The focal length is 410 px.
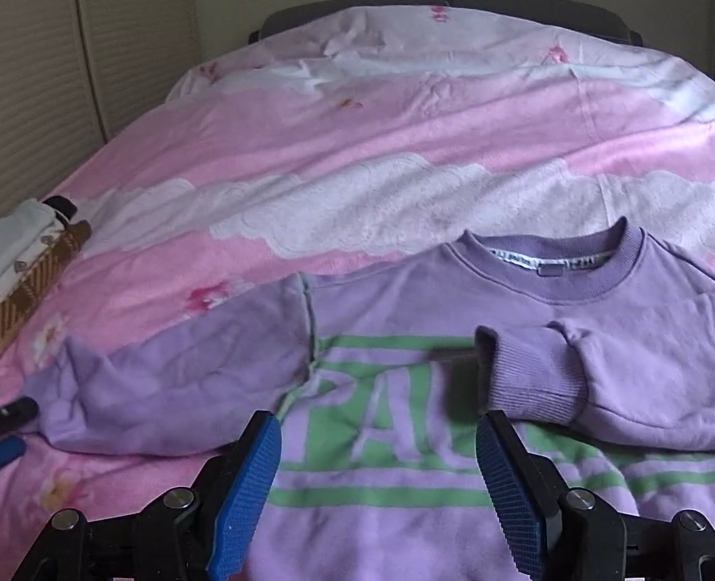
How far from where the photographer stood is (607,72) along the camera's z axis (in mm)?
534

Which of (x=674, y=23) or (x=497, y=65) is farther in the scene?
(x=674, y=23)

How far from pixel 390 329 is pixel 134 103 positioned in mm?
1855

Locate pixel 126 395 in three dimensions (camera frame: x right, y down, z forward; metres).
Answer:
(-0.161, 0.070, 0.248)

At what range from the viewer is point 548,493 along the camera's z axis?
6.9 centimetres

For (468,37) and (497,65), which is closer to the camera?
(497,65)

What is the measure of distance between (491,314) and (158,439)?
23.0 centimetres

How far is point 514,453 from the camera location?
0.083 m

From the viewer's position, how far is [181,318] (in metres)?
0.313

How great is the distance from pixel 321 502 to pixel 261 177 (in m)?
0.387

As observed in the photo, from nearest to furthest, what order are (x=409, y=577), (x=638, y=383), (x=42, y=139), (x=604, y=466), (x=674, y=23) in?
(x=409, y=577), (x=604, y=466), (x=638, y=383), (x=42, y=139), (x=674, y=23)

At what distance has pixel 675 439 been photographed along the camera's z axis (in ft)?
0.558

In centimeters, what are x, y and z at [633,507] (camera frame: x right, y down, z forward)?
(13.6, 10.7, 15.0)

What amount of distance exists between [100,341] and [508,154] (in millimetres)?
430

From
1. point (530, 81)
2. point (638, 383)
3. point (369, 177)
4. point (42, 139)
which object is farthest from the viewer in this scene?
point (42, 139)

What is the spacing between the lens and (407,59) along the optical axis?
0.639 m

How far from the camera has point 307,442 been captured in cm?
19.7

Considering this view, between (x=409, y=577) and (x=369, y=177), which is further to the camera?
(x=369, y=177)

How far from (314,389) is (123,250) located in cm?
33.3

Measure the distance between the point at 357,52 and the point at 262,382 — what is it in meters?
0.675

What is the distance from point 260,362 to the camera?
0.261 m

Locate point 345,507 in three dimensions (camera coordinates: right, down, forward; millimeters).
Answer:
(-6, 100, 171)

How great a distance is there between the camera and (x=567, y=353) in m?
0.221
